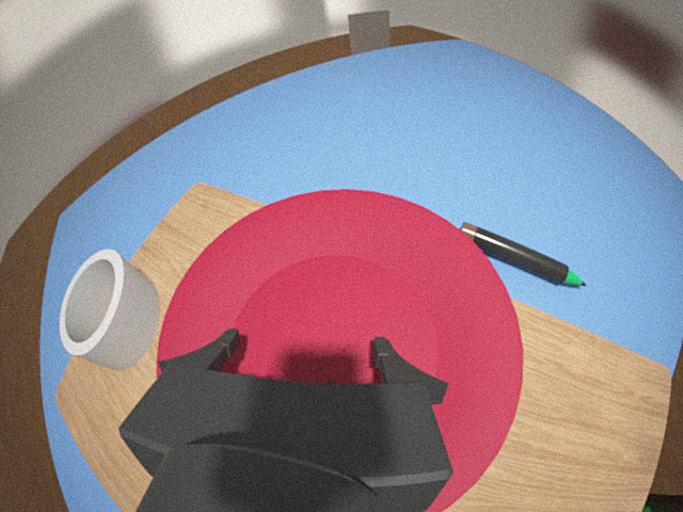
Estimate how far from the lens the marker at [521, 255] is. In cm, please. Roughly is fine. 17 cm.
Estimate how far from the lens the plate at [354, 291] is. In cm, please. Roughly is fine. 18 cm.
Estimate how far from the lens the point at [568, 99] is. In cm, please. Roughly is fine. 34 cm.
